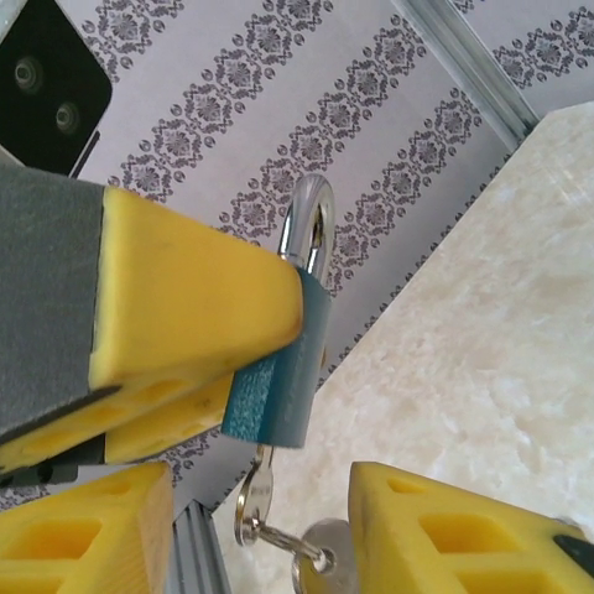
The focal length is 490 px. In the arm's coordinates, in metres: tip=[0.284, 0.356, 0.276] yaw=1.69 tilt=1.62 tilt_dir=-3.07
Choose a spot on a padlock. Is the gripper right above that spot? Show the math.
Padlock: at (270, 405)
Where the gripper would land: (260, 486)
Offset right in the picture ~ 0.014 m
Offset up in the picture ~ 0.003 m
Picture right, in the arm's axes = (cos(yaw), sin(yaw)) = (cos(1.69), sin(1.69)) = (-0.119, 0.993)
Picture up, in the arm's axes = (-sin(yaw), cos(yaw)) = (-0.993, -0.119)
Move = offset right * picture right + offset up * picture up = 0.014 * (-0.119, 0.993) + 0.003 * (-0.993, -0.119) = (-0.005, 0.014) m
New position = tip + move = (0.284, 0.356) + (-0.005, 0.014) = (0.279, 0.370) m
Length of the move = sqrt((-0.005)**2 + 0.014**2) = 0.015 m
Lined up (within 0.02 m)? 0.015 < 0.02, so yes
